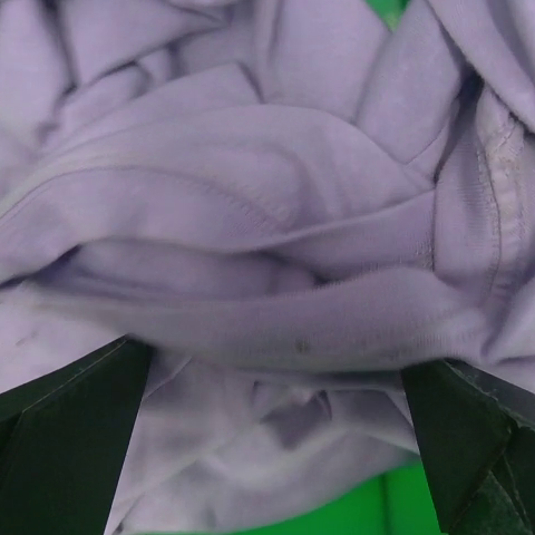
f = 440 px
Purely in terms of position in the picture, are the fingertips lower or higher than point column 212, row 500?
higher
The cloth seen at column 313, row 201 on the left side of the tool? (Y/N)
N
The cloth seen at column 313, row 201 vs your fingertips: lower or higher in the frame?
higher
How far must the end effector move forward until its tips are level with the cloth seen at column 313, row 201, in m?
0.014
